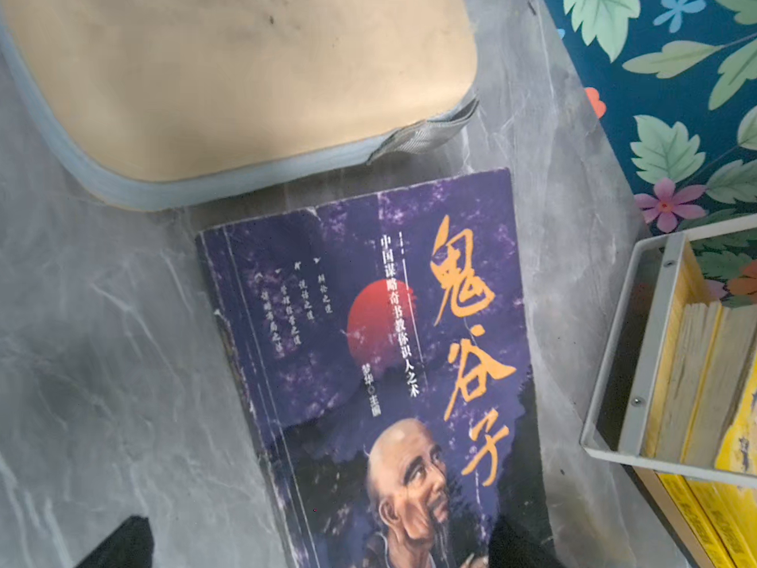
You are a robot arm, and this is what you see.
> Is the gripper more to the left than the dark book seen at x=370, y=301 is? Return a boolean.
True
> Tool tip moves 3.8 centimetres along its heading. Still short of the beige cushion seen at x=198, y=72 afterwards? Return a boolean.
True
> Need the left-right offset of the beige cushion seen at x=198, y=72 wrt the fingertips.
That's 3.2 centimetres to the left.
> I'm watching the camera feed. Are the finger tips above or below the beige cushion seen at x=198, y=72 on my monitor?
In the photo, the finger tips are below the beige cushion seen at x=198, y=72.
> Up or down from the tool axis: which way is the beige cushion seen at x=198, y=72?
Move the gripper up.
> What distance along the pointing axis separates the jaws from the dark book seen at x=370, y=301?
8.5 centimetres.
